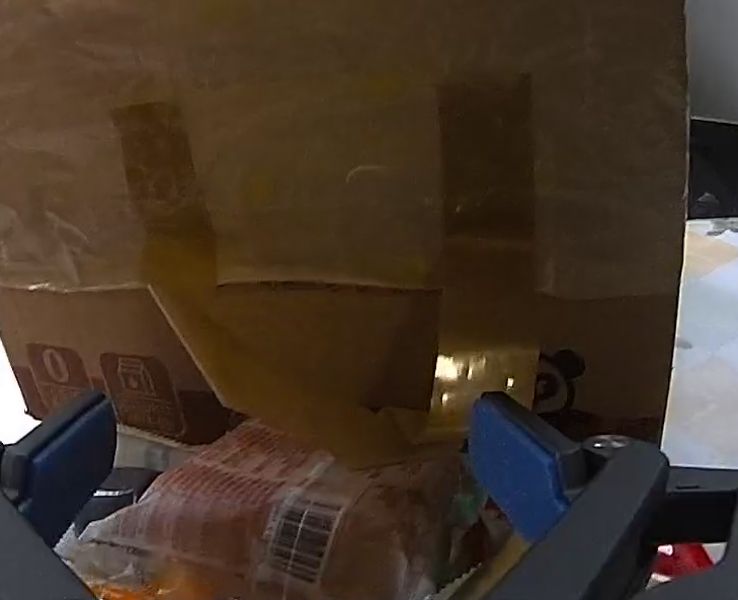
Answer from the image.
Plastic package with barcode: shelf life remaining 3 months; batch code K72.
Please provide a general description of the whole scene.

A large brown cardboard item with strips of glossy tape and some printed symbols fills most of the view. In front of it, near the bottom, lies a crinkled plastic package with a barcode. Two dark gripper fingers with blue pads extend in from the lower left and lower right.

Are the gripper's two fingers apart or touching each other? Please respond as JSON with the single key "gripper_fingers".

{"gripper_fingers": "apart"}

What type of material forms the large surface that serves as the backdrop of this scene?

Brown cardboard

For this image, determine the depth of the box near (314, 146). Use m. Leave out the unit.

0.229

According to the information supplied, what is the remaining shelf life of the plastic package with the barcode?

3 months

